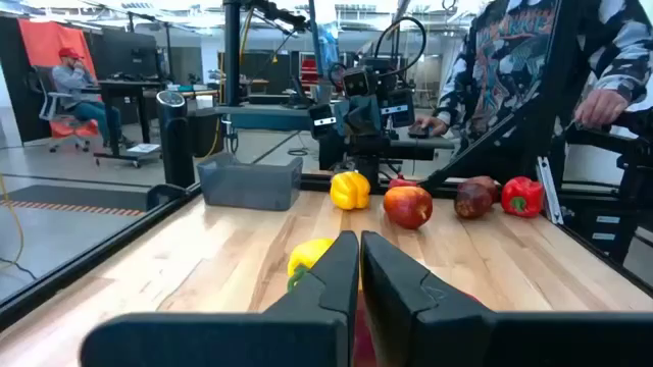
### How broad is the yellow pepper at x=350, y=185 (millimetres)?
around 77 mm

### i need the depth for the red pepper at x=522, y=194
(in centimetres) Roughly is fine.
around 64 cm

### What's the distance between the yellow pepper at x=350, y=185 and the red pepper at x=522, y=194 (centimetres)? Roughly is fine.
around 33 cm

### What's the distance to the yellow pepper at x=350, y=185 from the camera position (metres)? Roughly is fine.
around 0.65 m

